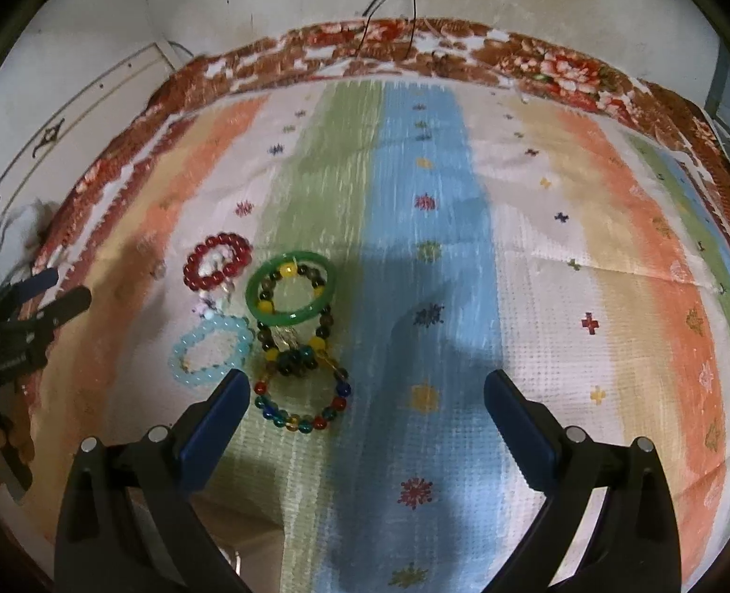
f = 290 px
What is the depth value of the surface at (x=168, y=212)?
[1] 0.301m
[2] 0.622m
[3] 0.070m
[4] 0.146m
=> [1] 0.301m
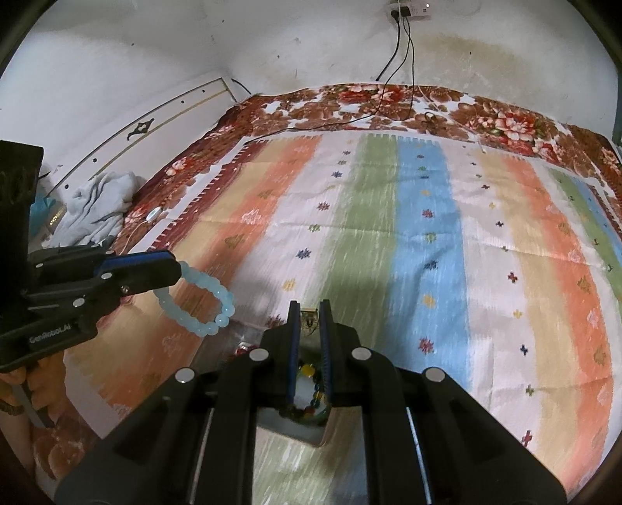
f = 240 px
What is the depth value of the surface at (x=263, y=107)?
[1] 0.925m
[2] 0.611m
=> [1] 0.925m
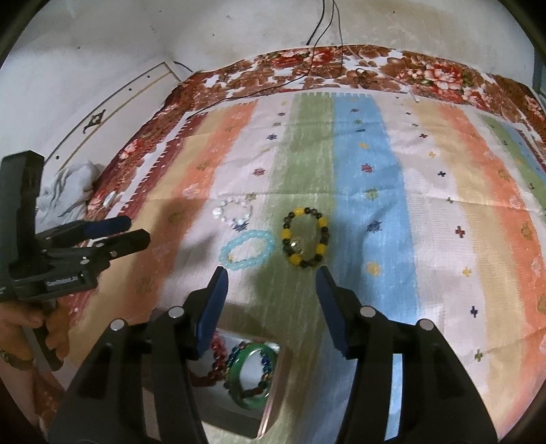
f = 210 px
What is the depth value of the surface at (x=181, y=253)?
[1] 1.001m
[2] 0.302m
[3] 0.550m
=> [2] 0.302m
